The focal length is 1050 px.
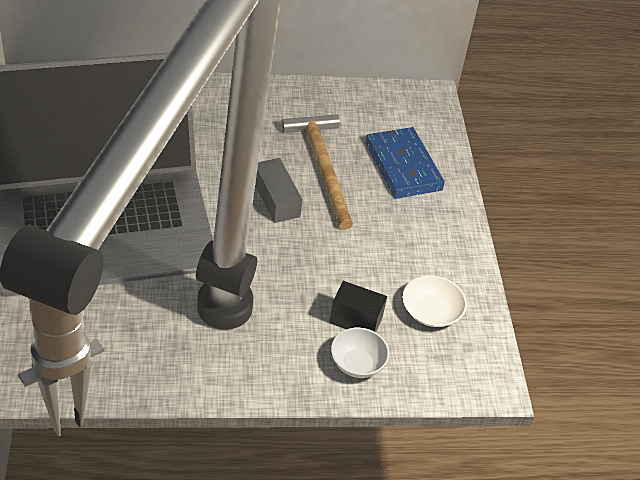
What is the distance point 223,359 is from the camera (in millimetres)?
1657

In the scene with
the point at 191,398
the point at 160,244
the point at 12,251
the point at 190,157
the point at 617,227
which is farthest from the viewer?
the point at 617,227

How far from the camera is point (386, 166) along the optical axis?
195.9cm

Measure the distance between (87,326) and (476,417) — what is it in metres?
0.630

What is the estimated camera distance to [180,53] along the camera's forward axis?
3.851 ft

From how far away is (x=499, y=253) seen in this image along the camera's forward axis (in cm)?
271.9

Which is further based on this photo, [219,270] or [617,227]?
[617,227]

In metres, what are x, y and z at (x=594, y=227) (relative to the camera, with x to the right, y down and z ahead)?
(0.736, -0.034, 2.817)

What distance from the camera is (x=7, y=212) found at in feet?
5.931

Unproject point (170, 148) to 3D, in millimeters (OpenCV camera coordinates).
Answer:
(-269, -165, 1893)

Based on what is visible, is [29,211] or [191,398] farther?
[29,211]

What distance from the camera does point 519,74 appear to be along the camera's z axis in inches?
127.61

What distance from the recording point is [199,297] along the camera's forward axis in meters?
1.693

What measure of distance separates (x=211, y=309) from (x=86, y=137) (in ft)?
1.349

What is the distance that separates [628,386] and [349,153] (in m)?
0.957

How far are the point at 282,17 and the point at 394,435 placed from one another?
3.069 ft

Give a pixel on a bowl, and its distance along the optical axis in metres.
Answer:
(360, 352), 1.687 metres

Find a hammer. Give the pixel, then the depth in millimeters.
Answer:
[323,159], 1955 millimeters

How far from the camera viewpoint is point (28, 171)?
184.2cm
